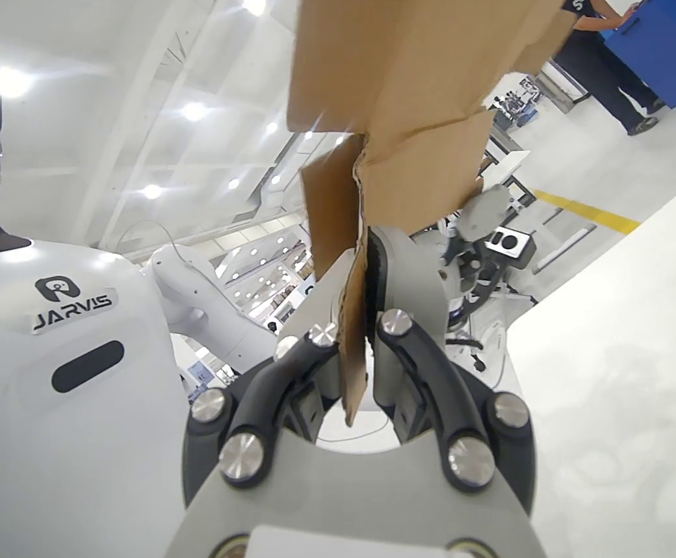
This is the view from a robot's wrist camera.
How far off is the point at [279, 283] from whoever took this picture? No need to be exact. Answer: Approx. 6.5 metres
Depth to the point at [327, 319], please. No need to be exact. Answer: Approx. 0.1 metres
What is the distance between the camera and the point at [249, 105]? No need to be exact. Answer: Approx. 5.0 metres
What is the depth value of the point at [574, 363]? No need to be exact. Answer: Approx. 0.5 metres
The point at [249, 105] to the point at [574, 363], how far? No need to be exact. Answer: Approx. 5.8 metres
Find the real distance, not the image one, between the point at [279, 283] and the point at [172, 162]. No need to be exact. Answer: Approx. 2.9 metres
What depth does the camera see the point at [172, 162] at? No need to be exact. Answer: Approx. 4.8 metres
